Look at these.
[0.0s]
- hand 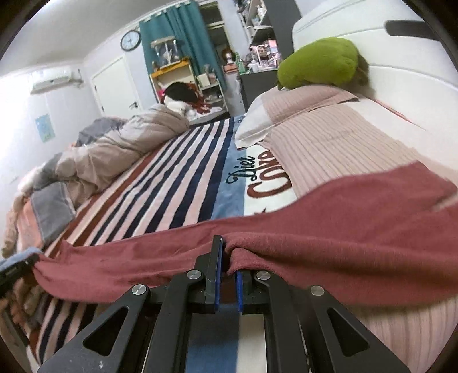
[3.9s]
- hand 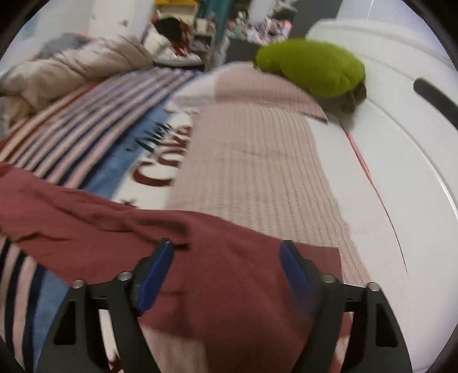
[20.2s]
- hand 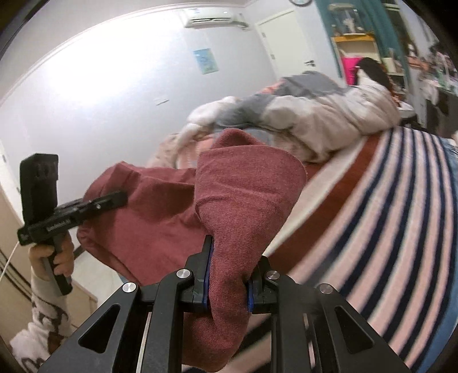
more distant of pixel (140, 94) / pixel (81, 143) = Pixel (140, 94)
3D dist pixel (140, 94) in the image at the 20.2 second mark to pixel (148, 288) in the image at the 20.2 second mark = 89.1 inches
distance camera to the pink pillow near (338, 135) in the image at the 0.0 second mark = 12.1 inches
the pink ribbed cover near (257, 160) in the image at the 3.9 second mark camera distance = 10.6 inches
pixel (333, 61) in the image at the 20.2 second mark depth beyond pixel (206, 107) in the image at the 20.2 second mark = 41.0 inches
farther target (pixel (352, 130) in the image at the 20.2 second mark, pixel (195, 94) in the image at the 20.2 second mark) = Pixel (195, 94) in the image at the 20.2 second mark
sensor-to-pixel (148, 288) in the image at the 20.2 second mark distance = 2.8 inches
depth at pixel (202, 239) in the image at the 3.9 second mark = 6.9 inches
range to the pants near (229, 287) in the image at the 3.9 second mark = 5.3 inches
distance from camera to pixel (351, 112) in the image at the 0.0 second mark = 13.5 inches
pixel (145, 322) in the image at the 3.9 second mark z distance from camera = 4.6 inches
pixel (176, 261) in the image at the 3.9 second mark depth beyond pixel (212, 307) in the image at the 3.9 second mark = 1.6 inches
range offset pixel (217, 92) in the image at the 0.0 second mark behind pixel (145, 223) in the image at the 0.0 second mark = 76.3 inches
